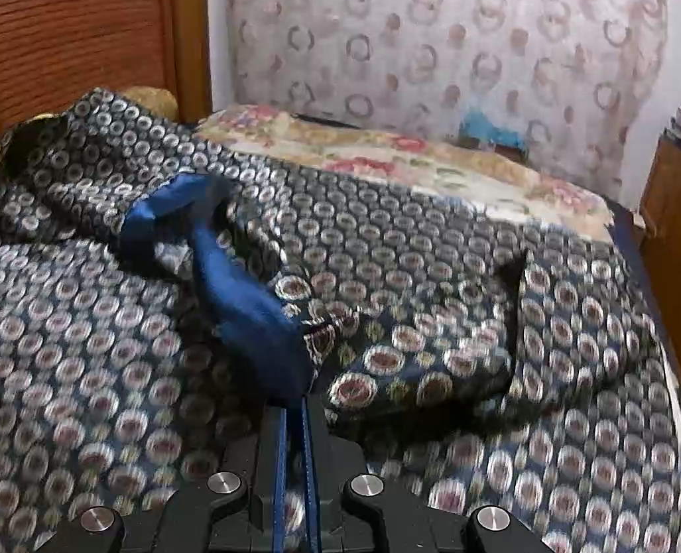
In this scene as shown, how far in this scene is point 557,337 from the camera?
0.201 metres

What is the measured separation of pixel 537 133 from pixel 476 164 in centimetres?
80.7

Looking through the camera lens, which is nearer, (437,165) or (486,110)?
(437,165)

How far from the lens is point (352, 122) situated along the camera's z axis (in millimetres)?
2096

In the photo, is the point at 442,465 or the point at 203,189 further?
the point at 203,189

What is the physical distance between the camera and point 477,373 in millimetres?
166

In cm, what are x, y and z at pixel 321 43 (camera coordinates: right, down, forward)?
(-6.7, -122.8, 190.2)

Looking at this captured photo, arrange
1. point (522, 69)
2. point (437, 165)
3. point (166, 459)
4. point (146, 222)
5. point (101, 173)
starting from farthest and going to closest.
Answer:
point (522, 69) → point (437, 165) → point (101, 173) → point (146, 222) → point (166, 459)

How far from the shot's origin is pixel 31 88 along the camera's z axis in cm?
74.0

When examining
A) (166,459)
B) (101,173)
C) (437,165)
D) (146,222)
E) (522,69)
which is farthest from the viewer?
(522,69)

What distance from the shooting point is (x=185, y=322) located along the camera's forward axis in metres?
0.210

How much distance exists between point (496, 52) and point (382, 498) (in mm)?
2094

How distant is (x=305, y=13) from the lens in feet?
6.013

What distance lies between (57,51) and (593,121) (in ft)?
7.070

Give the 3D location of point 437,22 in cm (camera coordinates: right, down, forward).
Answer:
(50.7, -123.1, 167.9)

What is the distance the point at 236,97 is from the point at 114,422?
2.427m

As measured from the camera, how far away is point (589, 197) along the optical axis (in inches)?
47.41

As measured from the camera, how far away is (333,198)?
32.8 centimetres

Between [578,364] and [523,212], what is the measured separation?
964mm

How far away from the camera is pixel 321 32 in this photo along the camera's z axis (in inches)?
73.60

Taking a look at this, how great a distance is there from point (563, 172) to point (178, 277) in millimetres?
2058

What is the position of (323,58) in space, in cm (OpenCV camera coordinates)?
(-5.8, -115.7, 194.6)

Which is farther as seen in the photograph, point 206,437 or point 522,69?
point 522,69
